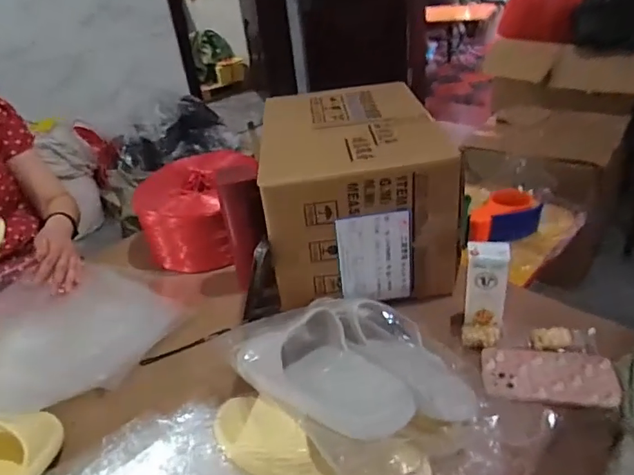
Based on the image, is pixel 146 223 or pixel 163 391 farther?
pixel 146 223

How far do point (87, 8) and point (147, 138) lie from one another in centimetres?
61.3

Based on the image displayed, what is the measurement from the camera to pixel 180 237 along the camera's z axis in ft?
2.971

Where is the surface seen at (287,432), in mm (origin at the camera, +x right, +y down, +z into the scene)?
(-32, 212, 528)

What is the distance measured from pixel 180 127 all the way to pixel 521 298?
1929 mm

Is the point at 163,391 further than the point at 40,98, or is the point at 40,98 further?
the point at 40,98

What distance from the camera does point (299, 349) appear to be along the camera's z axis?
54.8 cm

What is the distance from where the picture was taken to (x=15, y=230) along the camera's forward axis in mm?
1053

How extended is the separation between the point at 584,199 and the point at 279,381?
1.066 metres

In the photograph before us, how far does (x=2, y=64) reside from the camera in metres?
2.112

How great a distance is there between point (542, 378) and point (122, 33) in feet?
7.759

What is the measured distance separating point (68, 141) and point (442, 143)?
1948 millimetres

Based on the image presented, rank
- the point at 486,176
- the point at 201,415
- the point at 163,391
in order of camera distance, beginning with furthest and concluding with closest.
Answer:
the point at 486,176 > the point at 163,391 > the point at 201,415

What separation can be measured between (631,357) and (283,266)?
0.468 meters

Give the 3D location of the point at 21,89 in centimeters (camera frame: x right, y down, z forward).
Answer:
(-132.5, -66.6, 218.9)

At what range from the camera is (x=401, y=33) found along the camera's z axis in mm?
2521

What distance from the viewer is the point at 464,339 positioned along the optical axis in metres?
0.678

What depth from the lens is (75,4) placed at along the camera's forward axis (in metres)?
2.149

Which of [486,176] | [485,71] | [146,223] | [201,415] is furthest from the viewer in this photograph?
[485,71]

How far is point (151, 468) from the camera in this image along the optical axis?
1.763 ft

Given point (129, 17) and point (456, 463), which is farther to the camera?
point (129, 17)

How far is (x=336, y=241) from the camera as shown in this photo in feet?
2.300

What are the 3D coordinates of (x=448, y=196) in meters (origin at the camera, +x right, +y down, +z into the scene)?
(0.185, -0.058, 0.690)
